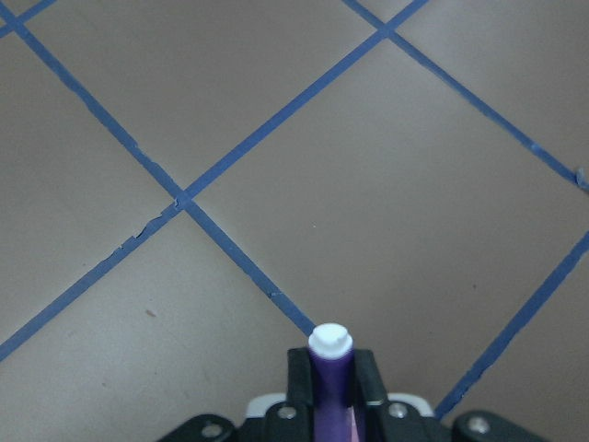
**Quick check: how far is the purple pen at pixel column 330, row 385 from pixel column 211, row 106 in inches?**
~11.1 inches

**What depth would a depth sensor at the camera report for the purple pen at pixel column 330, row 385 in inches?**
~5.7 inches

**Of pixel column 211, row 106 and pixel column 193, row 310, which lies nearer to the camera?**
Pixel column 193, row 310

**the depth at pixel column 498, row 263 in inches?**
~12.9 inches

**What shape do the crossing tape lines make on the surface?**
The crossing lines form a grid of four-sided sections.

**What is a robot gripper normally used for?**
Grasping and holding objects.

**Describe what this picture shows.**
A dark gripper holds a purple, pen-like object with a white tip above a greyish surface marked with a grid of blue lines.

